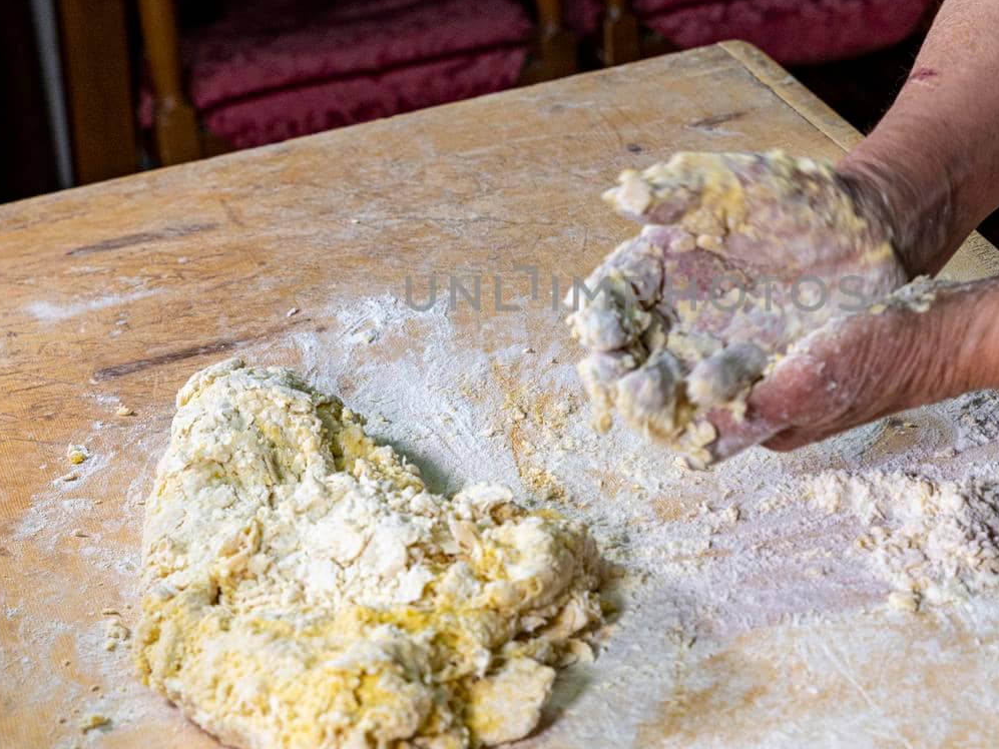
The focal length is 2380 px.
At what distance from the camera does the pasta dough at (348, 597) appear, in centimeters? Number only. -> 108
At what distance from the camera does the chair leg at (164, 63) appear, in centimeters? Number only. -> 200
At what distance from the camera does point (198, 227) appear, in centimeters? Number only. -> 143
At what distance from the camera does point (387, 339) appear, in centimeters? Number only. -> 130
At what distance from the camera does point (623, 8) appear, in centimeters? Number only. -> 216
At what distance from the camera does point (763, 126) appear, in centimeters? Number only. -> 150
